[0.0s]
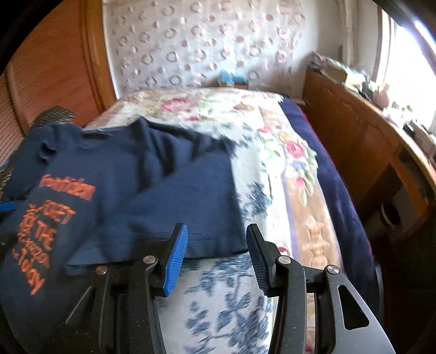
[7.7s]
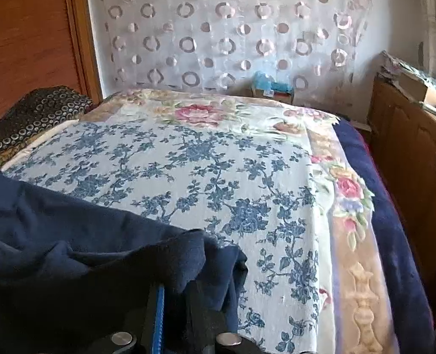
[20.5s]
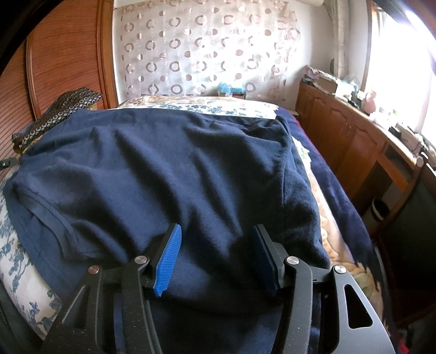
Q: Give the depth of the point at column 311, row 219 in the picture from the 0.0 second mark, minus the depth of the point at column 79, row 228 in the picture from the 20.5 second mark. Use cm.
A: 32.9 centimetres
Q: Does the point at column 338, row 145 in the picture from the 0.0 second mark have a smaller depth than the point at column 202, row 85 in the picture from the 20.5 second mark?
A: yes
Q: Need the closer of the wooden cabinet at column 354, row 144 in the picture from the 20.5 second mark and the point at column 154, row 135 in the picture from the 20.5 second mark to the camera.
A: the point at column 154, row 135 in the picture from the 20.5 second mark
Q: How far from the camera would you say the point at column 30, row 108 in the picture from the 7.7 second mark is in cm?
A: roughly 48.4 centimetres
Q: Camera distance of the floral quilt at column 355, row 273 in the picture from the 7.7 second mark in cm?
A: roughly 53.1 centimetres
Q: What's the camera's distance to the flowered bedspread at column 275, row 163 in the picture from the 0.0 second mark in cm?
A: roughly 59.4 centimetres
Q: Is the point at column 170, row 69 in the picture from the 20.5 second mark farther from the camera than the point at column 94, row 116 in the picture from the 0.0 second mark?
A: yes
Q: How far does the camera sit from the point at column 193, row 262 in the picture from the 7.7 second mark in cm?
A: roughly 11.6 centimetres
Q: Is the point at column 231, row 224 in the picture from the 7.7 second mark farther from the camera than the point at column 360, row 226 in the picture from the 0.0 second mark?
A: no
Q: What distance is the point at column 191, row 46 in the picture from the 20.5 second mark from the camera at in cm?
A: roughly 139.3 centimetres
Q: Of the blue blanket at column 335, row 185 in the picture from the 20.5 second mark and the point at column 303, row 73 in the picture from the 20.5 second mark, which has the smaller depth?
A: the blue blanket at column 335, row 185 in the picture from the 20.5 second mark
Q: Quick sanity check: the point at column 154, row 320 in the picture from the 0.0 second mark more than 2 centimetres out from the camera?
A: yes
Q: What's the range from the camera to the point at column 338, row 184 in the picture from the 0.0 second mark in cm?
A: roughly 52.6 centimetres
